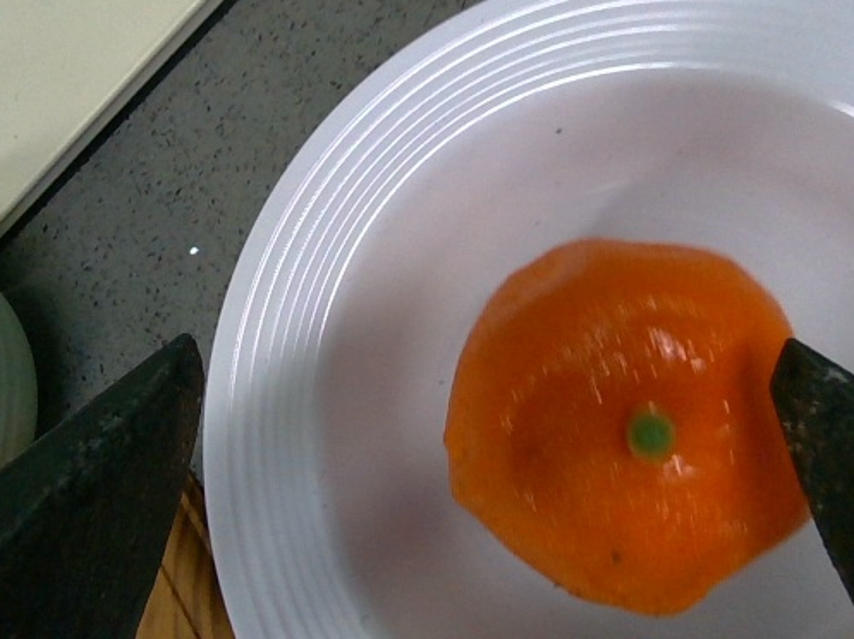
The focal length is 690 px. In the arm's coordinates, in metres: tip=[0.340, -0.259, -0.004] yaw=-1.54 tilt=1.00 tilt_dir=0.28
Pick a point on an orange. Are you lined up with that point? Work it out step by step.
Orange: at (622, 423)
Spot straight below the gripper: (513, 387)
Gap right in the image: about 0.018 m
Gap up in the image: about -0.008 m
Image right, in the arm's axes = (cos(yaw), sin(yaw)) = (cos(-1.54), sin(-1.54)) = (0.031, -1.000)
Image up, in the arm's axes = (-sin(yaw), cos(yaw)) = (1.000, 0.031)
Move = gap right * image right + gap up * image up = 0.018 * (0.031, -1.000) + (-0.008) * (1.000, 0.031) = (-0.007, -0.018) m
Target = tip + move = (0.340, -0.259) + (-0.007, -0.018) = (0.333, -0.277) m
Distance to move = sqrt((-0.007)^2 + (-0.018)^2) = 0.019 m
Lined up (within 0.02 m)? 0.019 < 0.02, so yes
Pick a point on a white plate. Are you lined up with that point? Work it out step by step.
White plate: at (299, 332)
Spot straight below the gripper: (513, 387)
Gap right in the image: about -0.067 m
Gap up in the image: about 0.027 m
Image right, in the arm's axes = (cos(yaw), sin(yaw)) = (cos(-1.54), sin(-1.54)) = (0.031, -1.000)
Image up, in the arm's axes = (-sin(yaw), cos(yaw)) = (1.000, 0.031)
Move = gap right * image right + gap up * image up = -0.067 * (0.031, -1.000) + 0.027 * (1.000, 0.031) = (0.025, 0.068) m
Target = tip + move = (0.340, -0.259) + (0.025, 0.068) = (0.365, -0.191) m
Distance to move = sqrt(0.025^2 + 0.068^2) = 0.072 m
Lined up (within 0.02 m)? 0.072 >= 0.02, so no
